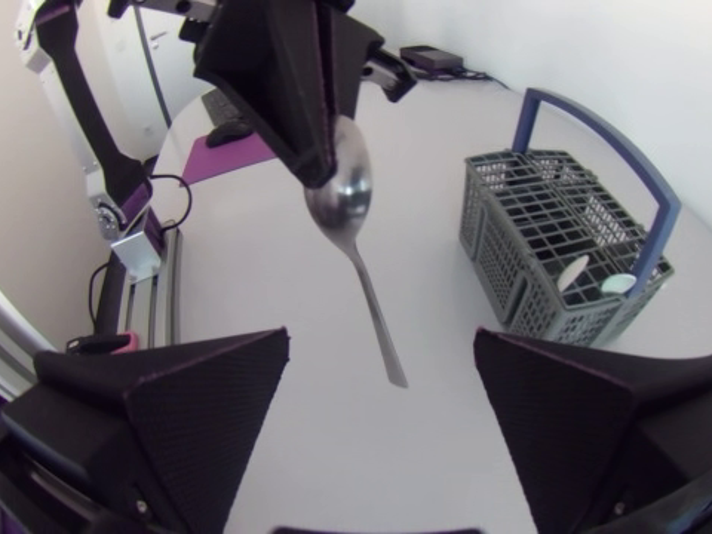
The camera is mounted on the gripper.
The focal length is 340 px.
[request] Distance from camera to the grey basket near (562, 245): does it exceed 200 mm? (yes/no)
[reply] Yes
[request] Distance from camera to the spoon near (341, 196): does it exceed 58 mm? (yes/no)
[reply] Yes
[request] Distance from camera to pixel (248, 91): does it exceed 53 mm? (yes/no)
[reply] Yes
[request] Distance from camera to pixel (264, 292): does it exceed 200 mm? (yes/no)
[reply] Yes
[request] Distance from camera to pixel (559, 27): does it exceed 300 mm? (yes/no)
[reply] Yes
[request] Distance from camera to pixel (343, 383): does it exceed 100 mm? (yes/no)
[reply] Yes
